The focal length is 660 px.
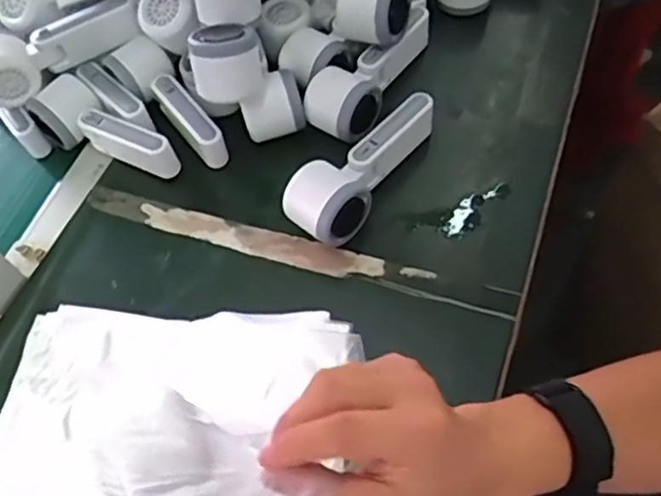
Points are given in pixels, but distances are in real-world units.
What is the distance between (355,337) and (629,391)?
0.176 metres

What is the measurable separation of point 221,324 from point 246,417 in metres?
0.072

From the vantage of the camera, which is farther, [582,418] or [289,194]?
[289,194]

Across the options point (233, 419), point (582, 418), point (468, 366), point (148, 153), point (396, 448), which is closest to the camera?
point (396, 448)

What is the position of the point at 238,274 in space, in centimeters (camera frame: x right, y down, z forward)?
(-8.0, 2.3, 57.0)

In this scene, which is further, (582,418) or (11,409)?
(11,409)

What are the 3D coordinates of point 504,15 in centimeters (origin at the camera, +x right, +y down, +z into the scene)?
(18.9, -25.2, 71.6)

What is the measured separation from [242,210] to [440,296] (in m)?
0.219

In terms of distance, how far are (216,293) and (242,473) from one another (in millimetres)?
259

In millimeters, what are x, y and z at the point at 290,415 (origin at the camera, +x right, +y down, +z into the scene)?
(-19, 80, 316)

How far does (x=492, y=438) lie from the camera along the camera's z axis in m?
0.358

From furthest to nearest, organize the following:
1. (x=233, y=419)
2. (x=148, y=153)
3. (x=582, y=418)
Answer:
1. (x=148, y=153)
2. (x=233, y=419)
3. (x=582, y=418)

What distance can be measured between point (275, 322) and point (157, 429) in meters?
0.158

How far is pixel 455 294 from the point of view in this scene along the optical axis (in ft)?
1.757

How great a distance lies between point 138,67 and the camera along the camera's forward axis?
670 mm

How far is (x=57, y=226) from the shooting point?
0.613m

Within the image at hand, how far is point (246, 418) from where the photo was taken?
0.446m

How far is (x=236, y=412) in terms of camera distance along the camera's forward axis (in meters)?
0.448

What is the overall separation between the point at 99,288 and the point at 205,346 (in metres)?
0.151

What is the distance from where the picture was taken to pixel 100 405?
1.498 feet

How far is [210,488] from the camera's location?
0.326 metres

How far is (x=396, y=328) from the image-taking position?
0.534 metres

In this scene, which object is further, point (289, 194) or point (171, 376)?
point (289, 194)
